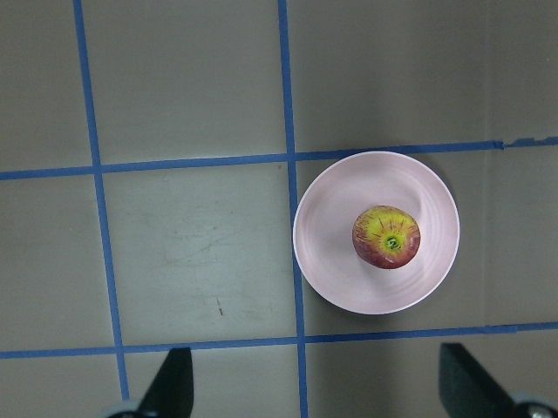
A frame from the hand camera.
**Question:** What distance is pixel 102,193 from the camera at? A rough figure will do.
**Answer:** roughly 0.51 meters

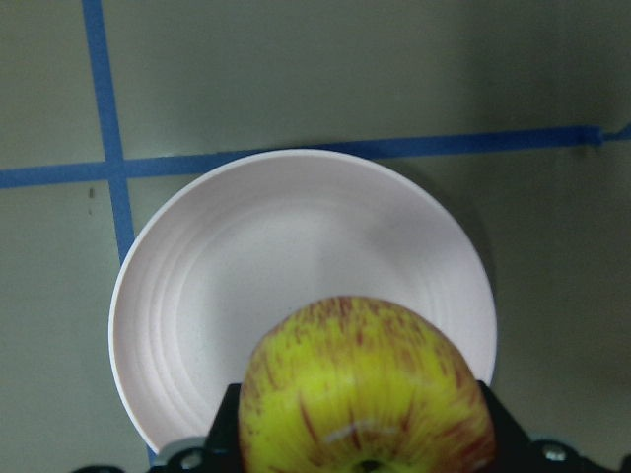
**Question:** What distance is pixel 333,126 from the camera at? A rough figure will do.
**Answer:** roughly 0.24 meters

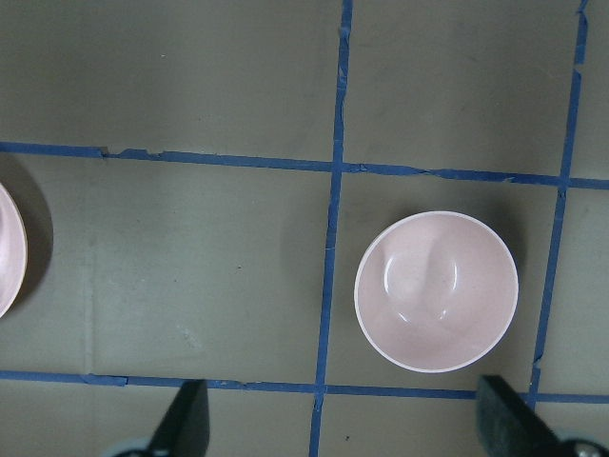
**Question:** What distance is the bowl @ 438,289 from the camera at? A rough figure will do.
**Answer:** roughly 0.46 meters

